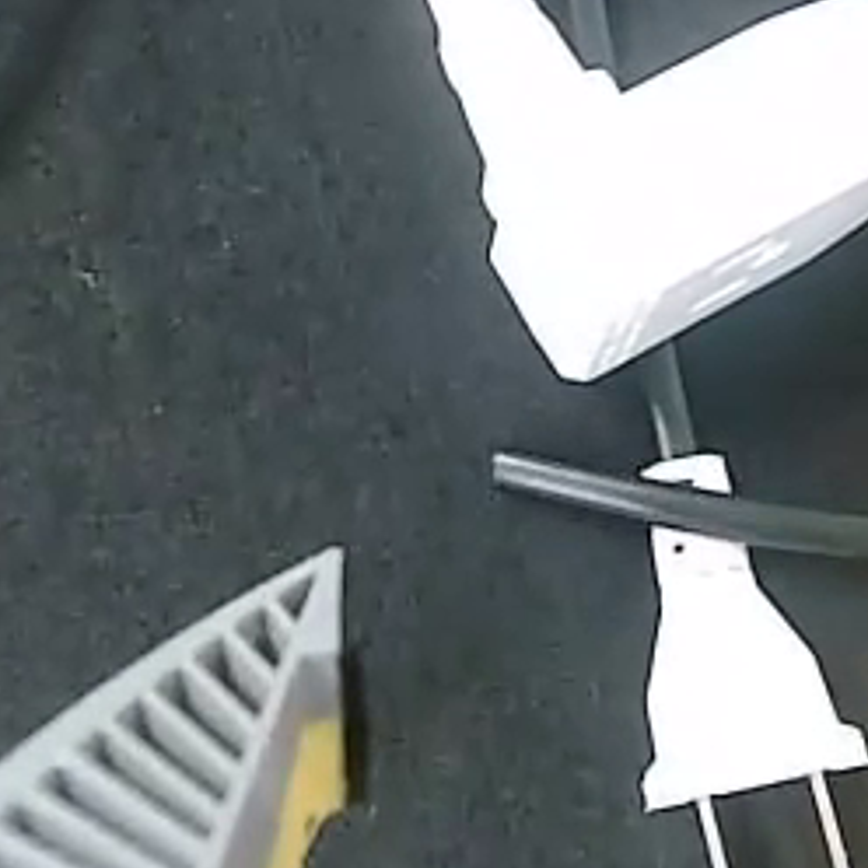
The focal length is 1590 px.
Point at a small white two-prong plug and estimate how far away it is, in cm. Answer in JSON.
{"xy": [743, 715], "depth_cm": 17.8}
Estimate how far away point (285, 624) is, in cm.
11.7
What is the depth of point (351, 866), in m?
0.185
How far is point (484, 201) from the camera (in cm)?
19.7
